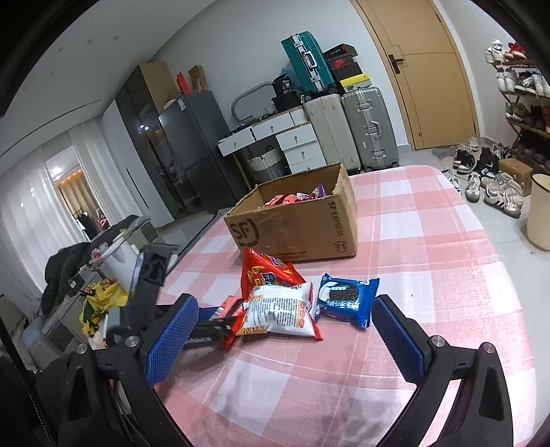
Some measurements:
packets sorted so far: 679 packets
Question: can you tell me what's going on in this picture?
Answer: a few shiny packets and an open cardboard box sit on a pink and white checked surface in a room with suitcases, shoes and a wooden door.

Question: From where this photo was taken, how far away is the checked table at (430, 220), in meters?
Answer: 0.31 meters

Question: Say how far point (395, 277) is from the checked table at (430, 220). Report lengths in meters.
Answer: 0.15 meters

Question: What is the Euclidean distance between point (333, 77) and point (120, 176), in meters?
Answer: 3.69 meters

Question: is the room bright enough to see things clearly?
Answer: yes, the room is well lit and most things are easy to make out.

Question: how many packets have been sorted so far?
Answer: 679 packets have been sorted so far.

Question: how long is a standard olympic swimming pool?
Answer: a standard olympic pool is 50 metres long.

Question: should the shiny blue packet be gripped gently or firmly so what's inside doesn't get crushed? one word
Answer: gently

